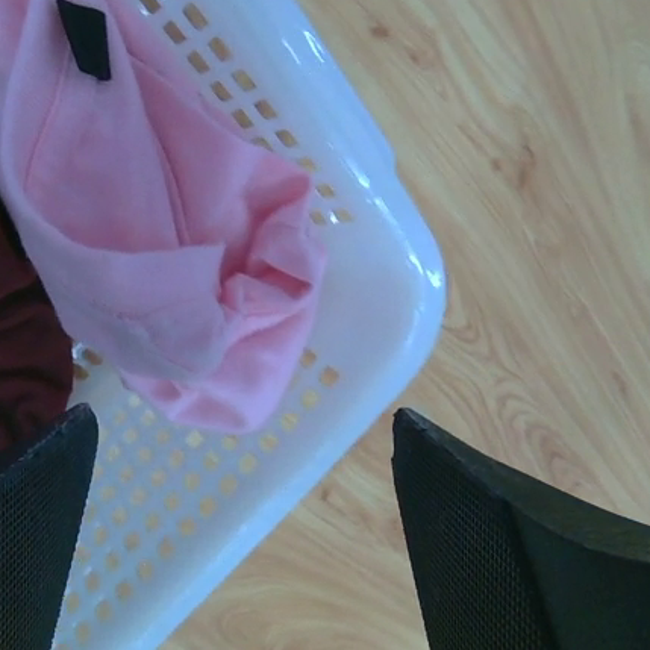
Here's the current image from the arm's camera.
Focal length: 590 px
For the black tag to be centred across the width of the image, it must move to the right.
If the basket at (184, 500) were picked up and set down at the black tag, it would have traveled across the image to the left.
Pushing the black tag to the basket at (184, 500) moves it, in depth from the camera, farther
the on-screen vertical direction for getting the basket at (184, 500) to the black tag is up
